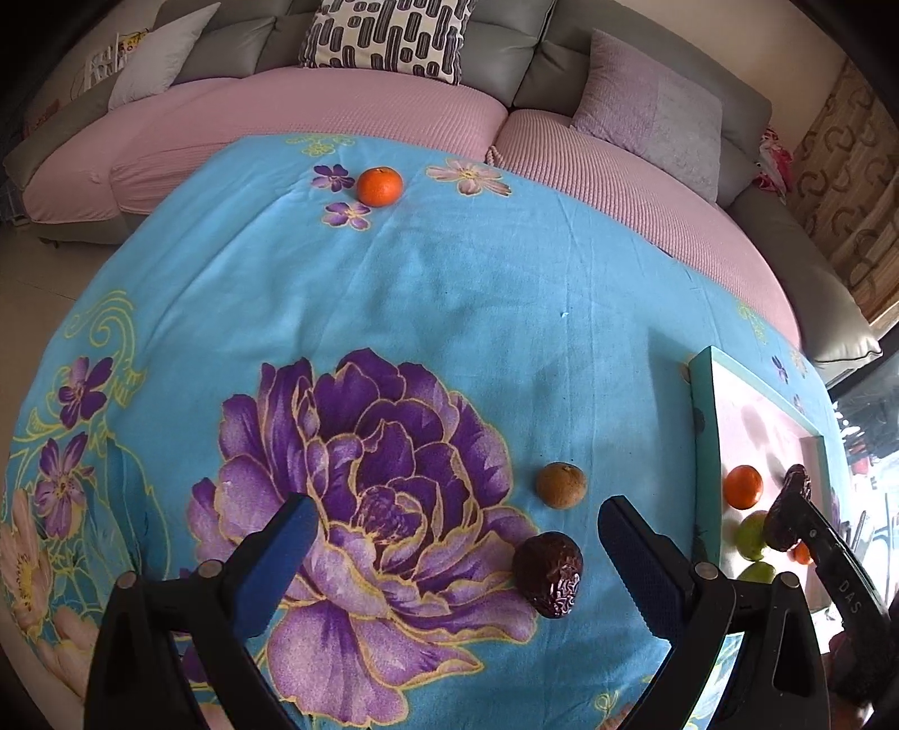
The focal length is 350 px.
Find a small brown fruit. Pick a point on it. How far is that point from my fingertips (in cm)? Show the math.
Where the fingertips would meet: at (455, 485), depth ≈ 13.1 cm
Small brown fruit: at (560, 482), depth ≈ 16.5 cm
Forward = object depth - fingertip depth = 16.5 - 13.1 = 3.4 cm
Right of the fingertips ≈ 5.3 cm
Down from the fingertips ≈ 0.9 cm
Distance = √(forward² + right² + down²) = √(3.4² + 5.3² + 0.9²) = 6.4 cm
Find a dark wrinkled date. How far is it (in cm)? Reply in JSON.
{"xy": [548, 564], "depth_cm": 14.4}
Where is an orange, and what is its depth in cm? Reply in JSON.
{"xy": [379, 186], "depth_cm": 23.9}
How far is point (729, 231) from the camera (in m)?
0.514
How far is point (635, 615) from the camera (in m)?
0.156
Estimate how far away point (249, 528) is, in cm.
13.2
